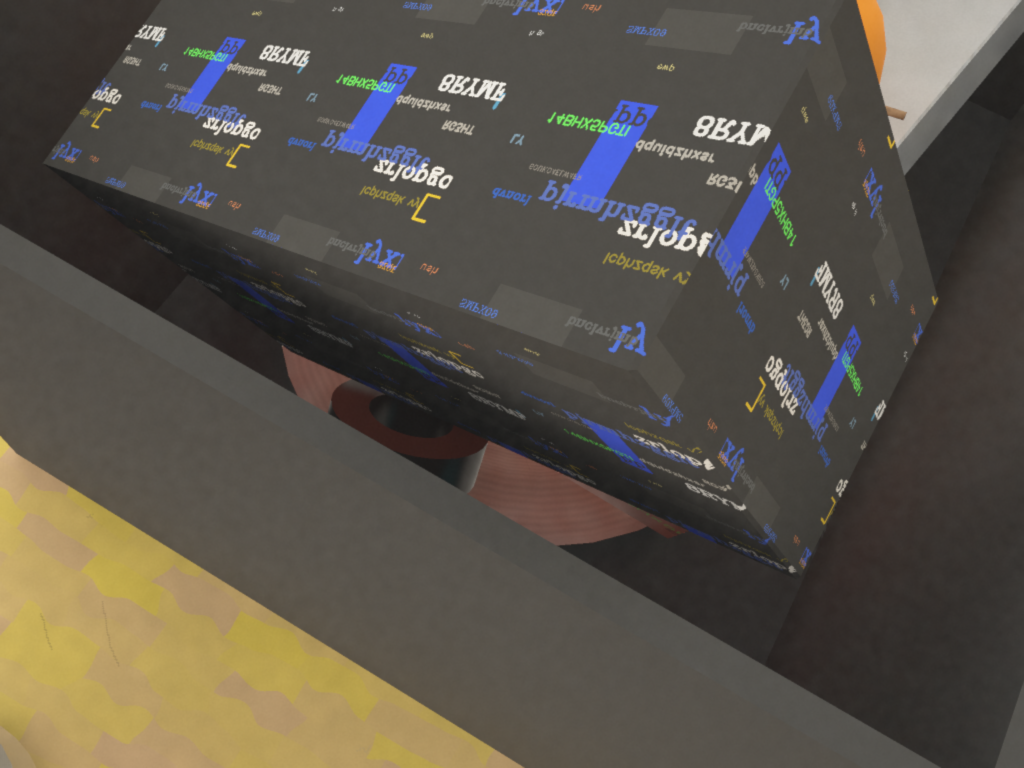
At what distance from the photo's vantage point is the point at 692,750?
0.737 ft

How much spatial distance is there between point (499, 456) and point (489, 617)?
19.5 centimetres

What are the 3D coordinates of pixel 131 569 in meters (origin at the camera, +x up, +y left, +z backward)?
(-0.071, 0.145, -0.396)

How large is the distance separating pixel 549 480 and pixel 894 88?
18.9 centimetres

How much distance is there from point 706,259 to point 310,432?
8.2 centimetres

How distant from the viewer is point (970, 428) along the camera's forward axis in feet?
0.979

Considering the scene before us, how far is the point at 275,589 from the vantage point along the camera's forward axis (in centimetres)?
34.6

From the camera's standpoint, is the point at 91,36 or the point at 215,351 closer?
the point at 215,351

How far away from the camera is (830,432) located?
20.5 cm

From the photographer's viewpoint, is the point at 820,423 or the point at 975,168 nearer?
the point at 820,423

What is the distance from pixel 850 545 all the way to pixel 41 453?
0.953 feet

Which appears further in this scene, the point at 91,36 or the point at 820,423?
the point at 91,36

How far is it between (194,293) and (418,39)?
27.4 cm

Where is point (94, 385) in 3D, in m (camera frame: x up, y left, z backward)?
(0.000, 0.097, -0.243)

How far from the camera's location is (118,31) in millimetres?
331

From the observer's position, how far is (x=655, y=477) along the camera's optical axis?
0.199 meters

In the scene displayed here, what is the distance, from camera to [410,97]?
7.61 inches

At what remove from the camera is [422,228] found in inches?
6.91

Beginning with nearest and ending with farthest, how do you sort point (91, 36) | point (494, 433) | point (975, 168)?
1. point (494, 433)
2. point (91, 36)
3. point (975, 168)

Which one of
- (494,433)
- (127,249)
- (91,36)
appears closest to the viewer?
(494,433)

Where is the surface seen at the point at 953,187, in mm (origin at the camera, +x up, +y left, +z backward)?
(95, -214, -505)

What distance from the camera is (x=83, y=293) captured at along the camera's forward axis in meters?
0.199

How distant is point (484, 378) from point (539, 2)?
70 millimetres
